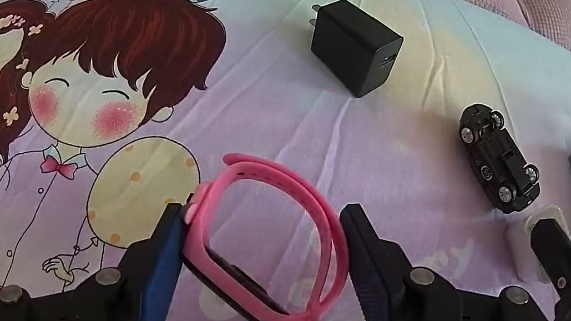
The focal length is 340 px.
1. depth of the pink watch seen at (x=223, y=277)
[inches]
3.9 inches
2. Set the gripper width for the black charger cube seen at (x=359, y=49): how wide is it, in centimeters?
5.7 centimeters
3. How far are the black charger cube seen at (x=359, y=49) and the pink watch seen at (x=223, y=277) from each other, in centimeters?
14.7 centimeters
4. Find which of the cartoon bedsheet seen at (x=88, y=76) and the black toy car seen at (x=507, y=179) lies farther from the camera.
The cartoon bedsheet
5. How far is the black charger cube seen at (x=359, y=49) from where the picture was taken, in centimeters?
19.1 centimeters
